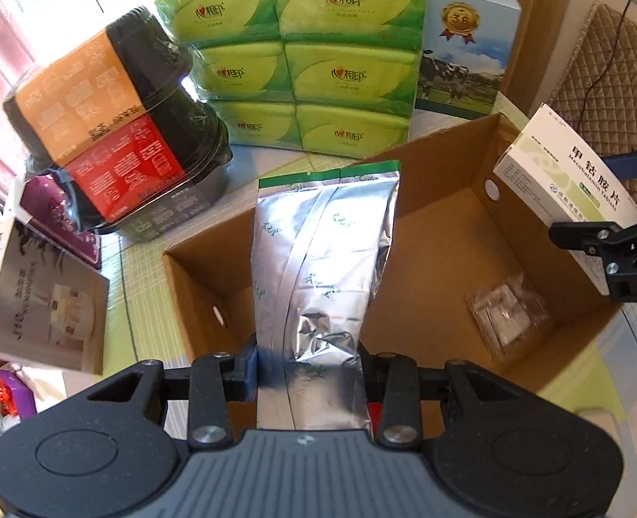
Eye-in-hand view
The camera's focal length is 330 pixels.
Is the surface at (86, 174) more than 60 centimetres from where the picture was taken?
nope
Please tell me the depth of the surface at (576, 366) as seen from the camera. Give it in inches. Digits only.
10.7
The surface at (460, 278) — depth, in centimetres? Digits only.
33.0
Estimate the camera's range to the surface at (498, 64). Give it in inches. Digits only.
12.3
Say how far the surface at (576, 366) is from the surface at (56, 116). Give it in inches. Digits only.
22.9
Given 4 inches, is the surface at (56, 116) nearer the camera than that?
nope
